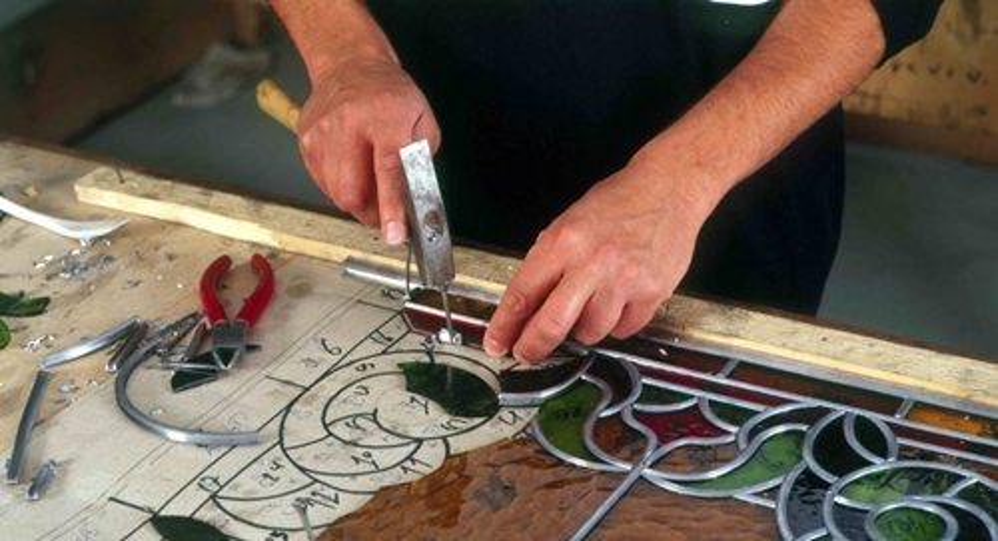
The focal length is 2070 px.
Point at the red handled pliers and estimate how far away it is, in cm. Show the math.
Position in the image: (246, 316)
Opposite edges: (220, 368), (254, 254)
Span in pixels = sqrt((254 - 220)^2 + (368 - 254)^2) = 119 px
Real span: about 8.1 cm
Distance = focal length * real span / span in pixels = 2070 * 8.1 / 119 = 140.9 cm
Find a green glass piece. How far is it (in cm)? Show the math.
Position in the image: (761, 464)
Opposite edges: (687, 486), (803, 442)
Span in pixels = sqrt((803 - 687)^2 + (486 - 442)^2) = 124 px
Real span: about 7.7 cm
Distance = focal length * real span / span in pixels = 2070 * 7.7 / 124 = 128.5 cm
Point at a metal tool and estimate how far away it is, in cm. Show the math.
Position in the image: (428, 228)
Opposite edges: (414, 142), (450, 342)
Span in pixels = sqrt((450 - 414)^2 + (342 - 142)^2) = 203 px
Real span: about 13.5 cm
Distance = focal length * real span / span in pixels = 2070 * 13.5 / 203 = 137.7 cm
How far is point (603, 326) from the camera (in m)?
1.346
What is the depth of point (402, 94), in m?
1.461
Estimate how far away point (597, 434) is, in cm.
131.5
